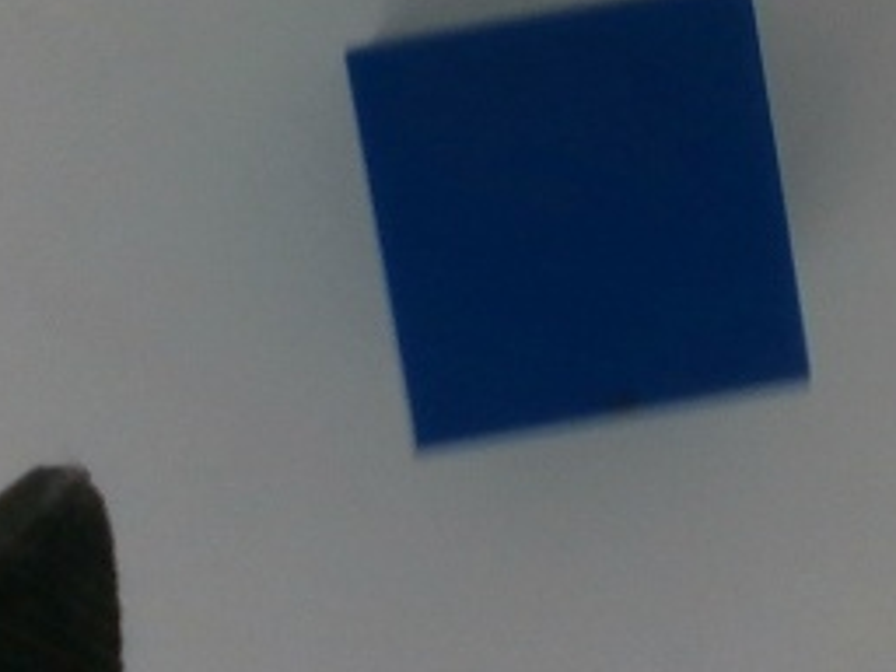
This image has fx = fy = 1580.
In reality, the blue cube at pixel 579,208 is 4.9 centimetres wide.
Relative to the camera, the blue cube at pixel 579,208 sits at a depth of 18.8 centimetres.
